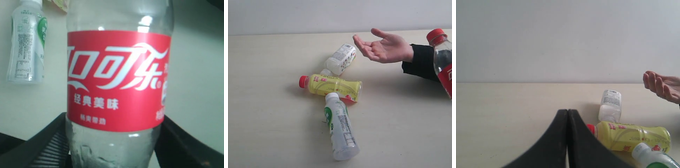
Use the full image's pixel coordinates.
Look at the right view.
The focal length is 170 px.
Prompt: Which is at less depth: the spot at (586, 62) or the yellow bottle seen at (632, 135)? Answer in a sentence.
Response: In the comparison between the spot at (586, 62) and the yellow bottle seen at (632, 135), the closer to the camera is the yellow bottle seen at (632, 135).

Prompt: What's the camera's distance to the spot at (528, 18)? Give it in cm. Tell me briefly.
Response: The depth of the spot at (528, 18) is 61.2 centimeters.

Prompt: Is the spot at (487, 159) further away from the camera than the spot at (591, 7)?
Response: No

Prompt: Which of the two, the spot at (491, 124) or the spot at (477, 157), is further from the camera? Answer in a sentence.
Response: As for the spot at (491, 124) and the spot at (477, 157), the farther away is the spot at (491, 124).

